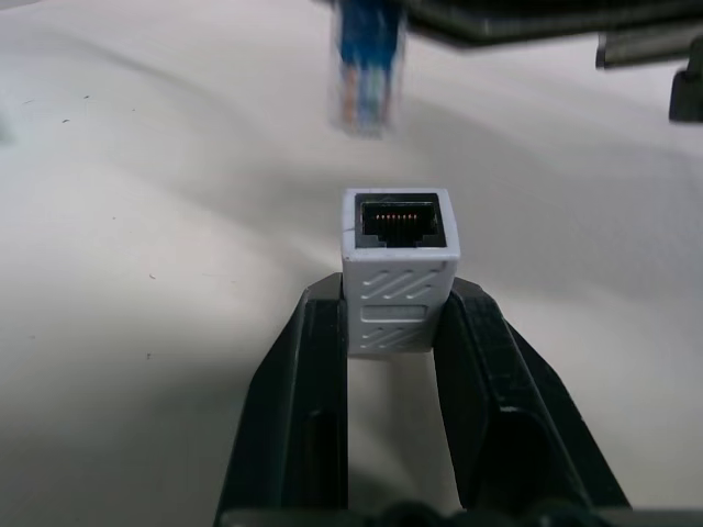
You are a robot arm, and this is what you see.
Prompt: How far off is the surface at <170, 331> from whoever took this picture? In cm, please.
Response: 10.3 centimeters from the camera.

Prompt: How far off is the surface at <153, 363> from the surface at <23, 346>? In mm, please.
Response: Straight line: 30 millimeters.

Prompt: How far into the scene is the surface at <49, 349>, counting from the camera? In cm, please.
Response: The surface at <49, 349> sits about 9.7 centimeters away.

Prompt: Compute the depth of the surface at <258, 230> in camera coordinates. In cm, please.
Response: About 13.0 centimeters.

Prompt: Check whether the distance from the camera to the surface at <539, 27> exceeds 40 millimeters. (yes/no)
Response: Yes

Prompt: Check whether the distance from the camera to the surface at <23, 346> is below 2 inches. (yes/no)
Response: No

